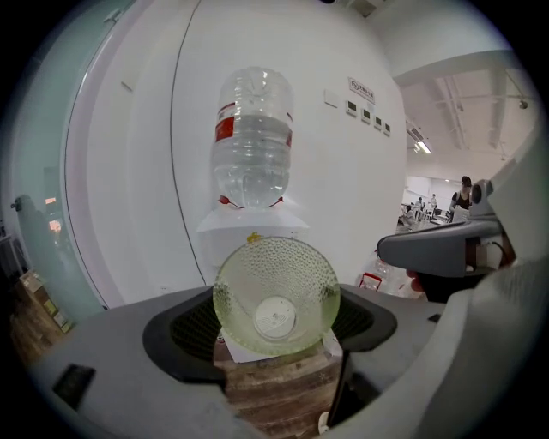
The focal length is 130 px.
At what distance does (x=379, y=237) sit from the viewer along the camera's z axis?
0.978 m

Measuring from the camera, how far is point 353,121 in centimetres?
62.2

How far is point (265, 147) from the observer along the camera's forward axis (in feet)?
1.034

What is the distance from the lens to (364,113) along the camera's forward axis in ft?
2.049

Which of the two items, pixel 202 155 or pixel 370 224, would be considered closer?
pixel 202 155

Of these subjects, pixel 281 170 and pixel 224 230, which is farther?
pixel 281 170

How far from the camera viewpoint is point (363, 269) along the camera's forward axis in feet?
3.348

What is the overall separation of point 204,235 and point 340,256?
2.933 ft

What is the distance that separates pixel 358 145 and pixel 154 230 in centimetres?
122.5

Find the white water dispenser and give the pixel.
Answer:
[250,232]

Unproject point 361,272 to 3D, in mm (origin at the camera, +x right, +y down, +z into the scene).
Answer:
(796, 484, 1023)

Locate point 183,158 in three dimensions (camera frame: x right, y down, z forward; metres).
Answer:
(-0.385, -0.259, 0.442)

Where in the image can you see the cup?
[276,296]

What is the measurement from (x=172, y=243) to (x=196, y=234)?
131mm

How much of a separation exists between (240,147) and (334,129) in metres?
0.618

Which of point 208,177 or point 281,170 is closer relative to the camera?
point 281,170

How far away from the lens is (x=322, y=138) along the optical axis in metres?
0.603

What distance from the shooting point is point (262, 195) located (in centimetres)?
38.8

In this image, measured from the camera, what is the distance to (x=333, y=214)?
2.453ft
